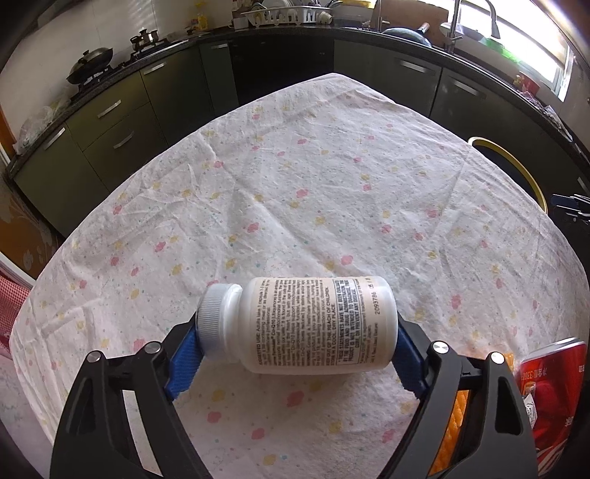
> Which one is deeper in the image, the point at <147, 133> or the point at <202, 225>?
the point at <147, 133>
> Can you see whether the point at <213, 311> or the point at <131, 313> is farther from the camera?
the point at <131, 313>
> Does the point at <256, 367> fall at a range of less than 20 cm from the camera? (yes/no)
yes
